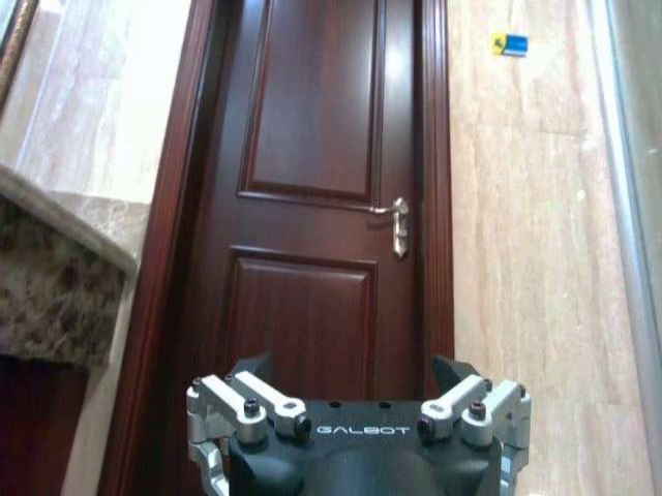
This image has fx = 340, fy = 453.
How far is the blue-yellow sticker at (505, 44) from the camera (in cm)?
116.0
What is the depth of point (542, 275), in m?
0.93
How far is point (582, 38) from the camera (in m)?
1.13
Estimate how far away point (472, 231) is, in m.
0.95
